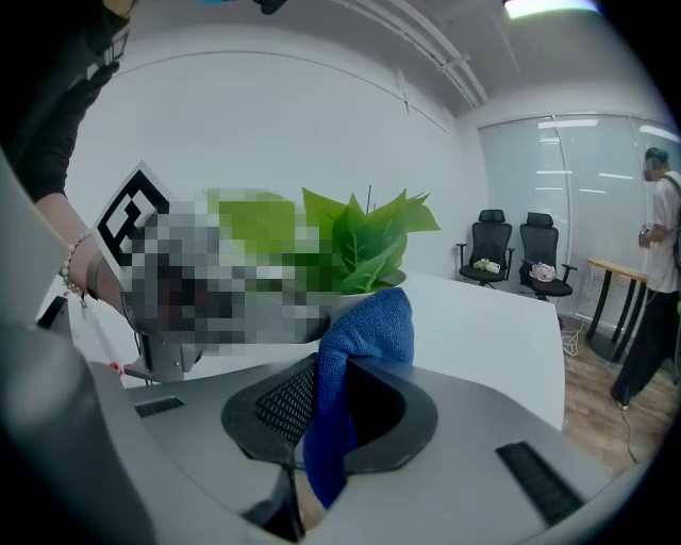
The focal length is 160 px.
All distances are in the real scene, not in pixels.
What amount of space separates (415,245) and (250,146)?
132.2cm

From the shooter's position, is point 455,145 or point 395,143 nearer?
point 395,143

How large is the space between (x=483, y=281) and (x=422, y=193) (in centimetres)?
109.7

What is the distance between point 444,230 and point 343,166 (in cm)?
127.5

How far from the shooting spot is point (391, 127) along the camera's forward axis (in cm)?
94.3

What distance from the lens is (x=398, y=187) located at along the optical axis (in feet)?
3.525

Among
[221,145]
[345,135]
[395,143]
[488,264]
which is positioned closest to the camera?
[221,145]

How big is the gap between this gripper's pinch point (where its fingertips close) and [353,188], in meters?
0.976

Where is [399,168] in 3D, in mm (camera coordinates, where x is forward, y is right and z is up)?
(1049, 449, 798)

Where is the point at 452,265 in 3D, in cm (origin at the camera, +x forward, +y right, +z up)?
(172.9, 137.3, 10.5)

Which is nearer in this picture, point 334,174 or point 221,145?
point 221,145

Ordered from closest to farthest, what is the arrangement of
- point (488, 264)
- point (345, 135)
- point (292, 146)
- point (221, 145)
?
point (221, 145) < point (292, 146) < point (345, 135) < point (488, 264)

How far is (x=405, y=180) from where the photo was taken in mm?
1101

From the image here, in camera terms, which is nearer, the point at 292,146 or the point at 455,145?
the point at 292,146

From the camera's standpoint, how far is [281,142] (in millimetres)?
646

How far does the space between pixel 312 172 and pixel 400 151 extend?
790 mm

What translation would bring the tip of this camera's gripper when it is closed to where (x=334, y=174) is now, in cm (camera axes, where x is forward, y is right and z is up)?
(71.4, -2.4, 61.7)

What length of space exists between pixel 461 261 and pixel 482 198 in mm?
915

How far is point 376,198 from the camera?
99.3 cm

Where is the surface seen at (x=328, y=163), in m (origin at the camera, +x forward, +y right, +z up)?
(0.789, -0.065, 0.615)

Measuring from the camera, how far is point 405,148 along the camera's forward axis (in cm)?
104.9

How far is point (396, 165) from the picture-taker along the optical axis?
40.52 inches

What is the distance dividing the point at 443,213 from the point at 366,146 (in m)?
1.068

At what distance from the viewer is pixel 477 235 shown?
1.655 meters

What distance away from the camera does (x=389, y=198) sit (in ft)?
3.444

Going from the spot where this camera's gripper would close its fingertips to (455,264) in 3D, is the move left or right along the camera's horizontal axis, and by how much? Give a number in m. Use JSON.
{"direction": "right", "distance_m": 1.469}
